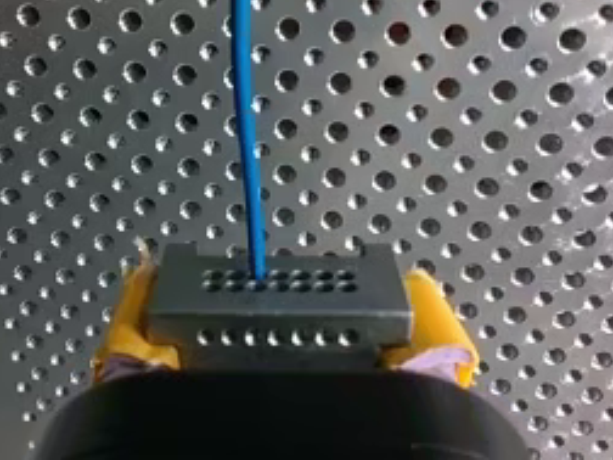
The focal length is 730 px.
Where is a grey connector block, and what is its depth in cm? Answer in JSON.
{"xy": [310, 320], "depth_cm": 11.2}
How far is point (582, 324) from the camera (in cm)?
31.4
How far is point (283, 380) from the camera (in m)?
0.082
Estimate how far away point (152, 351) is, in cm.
11.5
